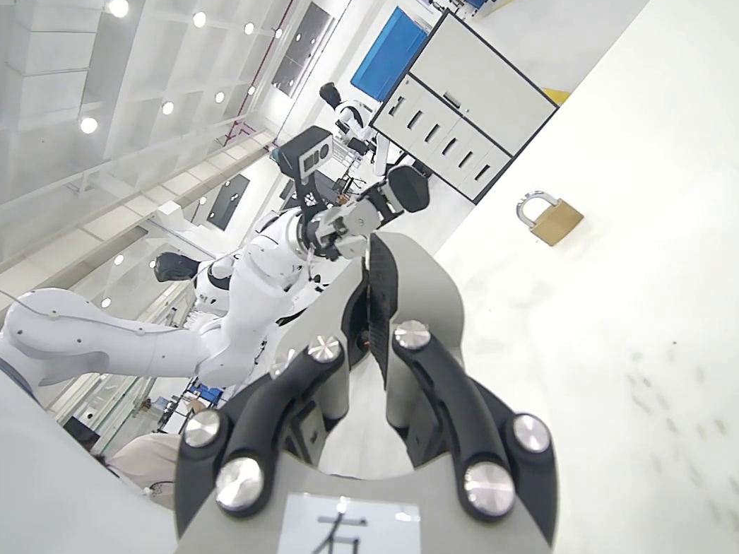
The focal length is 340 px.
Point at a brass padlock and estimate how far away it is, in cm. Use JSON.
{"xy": [557, 219], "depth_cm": 34.2}
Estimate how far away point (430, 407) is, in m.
0.081
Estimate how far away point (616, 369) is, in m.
0.227
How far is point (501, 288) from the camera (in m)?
0.398
